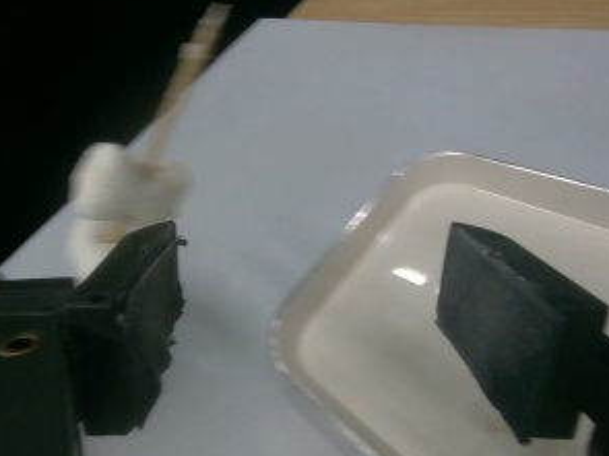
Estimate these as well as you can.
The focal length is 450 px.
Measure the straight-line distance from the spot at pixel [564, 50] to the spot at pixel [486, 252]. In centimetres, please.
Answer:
26.3 centimeters
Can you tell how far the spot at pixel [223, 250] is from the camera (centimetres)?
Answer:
30.6 centimeters
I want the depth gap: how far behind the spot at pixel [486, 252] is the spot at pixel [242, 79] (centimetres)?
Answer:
35.7 centimeters
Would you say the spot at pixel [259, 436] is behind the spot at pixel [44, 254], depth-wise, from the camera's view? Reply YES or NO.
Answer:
NO
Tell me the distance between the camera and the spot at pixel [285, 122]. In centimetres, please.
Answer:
36.8 centimeters
